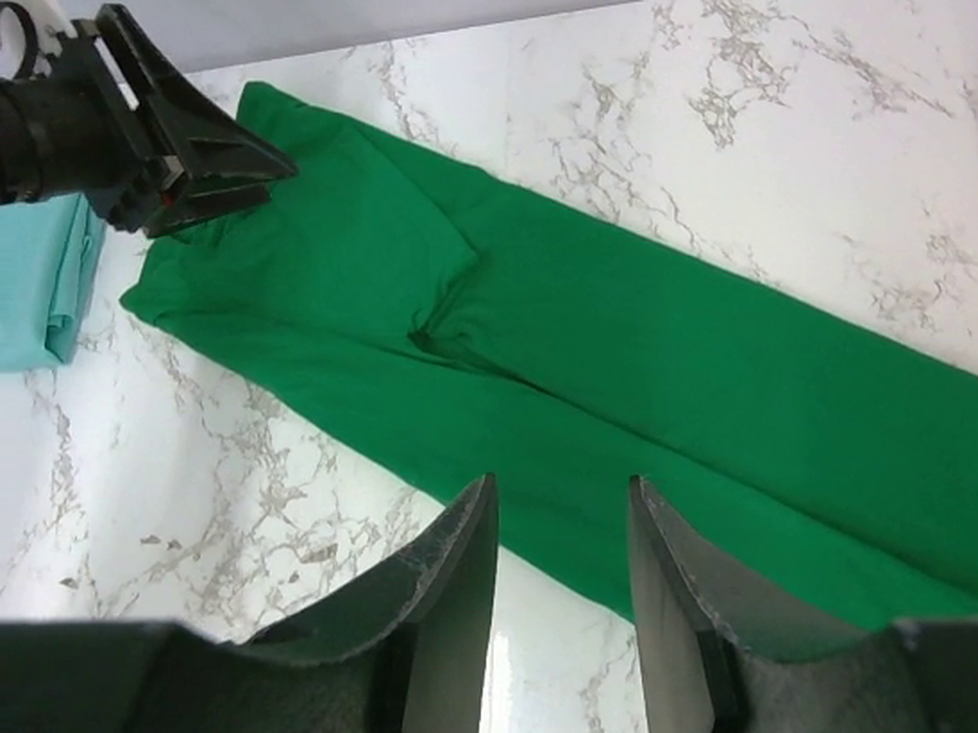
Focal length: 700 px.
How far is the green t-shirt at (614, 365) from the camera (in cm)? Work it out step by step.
Real size ≈ 21.5 cm
Edge pixels: (532, 564), (664, 245)
Apparent size = √((664 − 532)² + (564 − 245)²) = 345 px
Distance from the camera = focal length × real size ÷ apparent size = 700 × 21.5 ÷ 345 = 43.6 cm
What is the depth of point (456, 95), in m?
0.524
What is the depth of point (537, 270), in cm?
46.0
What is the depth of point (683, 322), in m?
0.432
